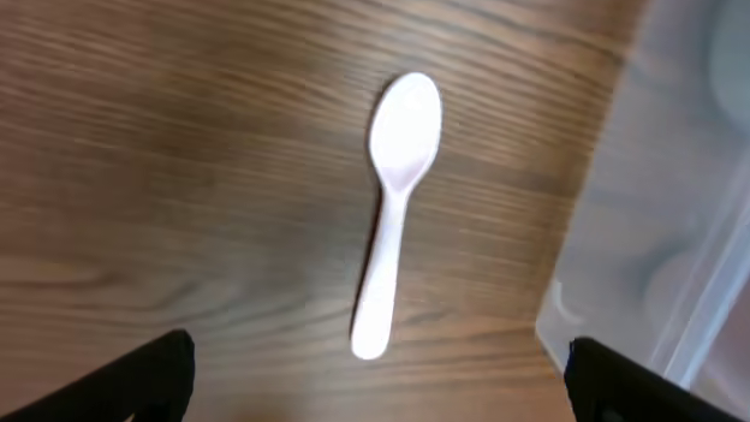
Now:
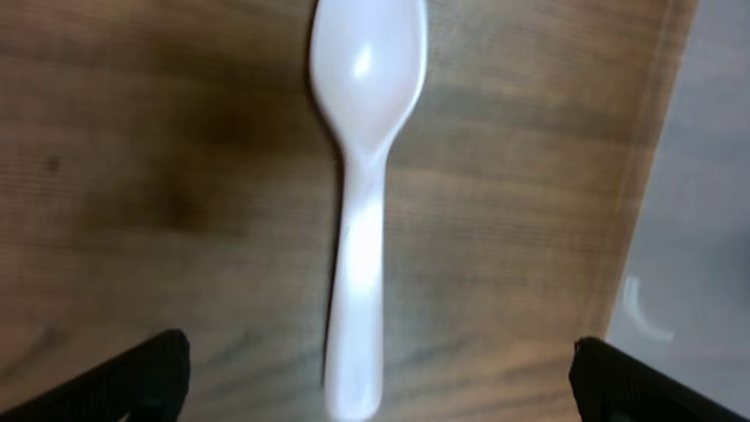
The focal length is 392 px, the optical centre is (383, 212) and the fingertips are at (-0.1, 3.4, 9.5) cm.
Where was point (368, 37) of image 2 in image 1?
[405, 124]
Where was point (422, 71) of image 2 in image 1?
[435, 146]
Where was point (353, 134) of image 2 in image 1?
[390, 180]
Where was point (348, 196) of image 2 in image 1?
[382, 215]
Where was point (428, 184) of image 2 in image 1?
[431, 212]
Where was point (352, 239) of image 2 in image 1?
[382, 242]
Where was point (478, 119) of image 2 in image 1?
[467, 175]
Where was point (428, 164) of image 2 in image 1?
[433, 199]
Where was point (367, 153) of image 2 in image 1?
[397, 191]
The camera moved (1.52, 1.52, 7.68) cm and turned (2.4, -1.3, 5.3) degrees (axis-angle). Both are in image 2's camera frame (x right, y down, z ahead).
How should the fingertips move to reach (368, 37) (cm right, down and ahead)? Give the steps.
In image 1: (405, 124)
Lens distortion: small
Corrected for the turn = (405, 124) rotated by (-2.4, 1.3, -5.3) degrees = (406, 139)
Shift in y = 139 - 37 = 102 px
Pixels from centre = 139 - 212 = -73 px
Depth = (focal length · move down - pixels from centre · move ahead) / shift = (392 · 1.52 - (-73) · 7.68) / 102 = (595.84 - (-560.64)) / 102 = 1156.48 / 102 = 11.3 cm
Right of the camera = (x - centre x) · depth / focal length = (368 - 383) · 11.3 / 392 = -0.4 cm
Down from the camera = (y - centre y) · depth / focal length = (37 - 212) · 11.3 / 392 = -5.0 cm
From the fingertips = (right, down, depth) - fingertips = (-0.4, -5.0, 11.3) - (-0.1, 3.4, 9.5) = (-0.3, -8.4, 1.8) cm
Between the fingers? no
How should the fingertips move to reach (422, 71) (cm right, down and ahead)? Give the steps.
In image 1: (435, 146)
Lens distortion: small
Corrected for the turn = (435, 146) rotated by (-2.4, 1.3, -5.3) degrees = (438, 158)
Shift in y = 158 - 71 = 87 px
Pixels from centre = 158 - 212 = -54 px
Depth = (focal length · move down - pixels from centre · move ahead) / shift = (392 · 1.52 - (-54) · 7.68) / 87 = (595.84 - (-414.72)) / 87 = 1010.56 / 87 = 11.6 cm
Right of the camera = (x - centre x) · depth / focal length = (422 - 383) · 11.6 / 392 = 1.2 cm
Down from the camera = (y - centre y) · depth / focal length = (71 - 212) · 11.6 / 392 = -4.2 cm
From the fingertips = (right, down, depth) - fingertips = (1.2, -4.2, 11.6) - (-0.1, 3.4, 9.5) = (1.3, -7.6, 2.1) cm
Between the fingers? no
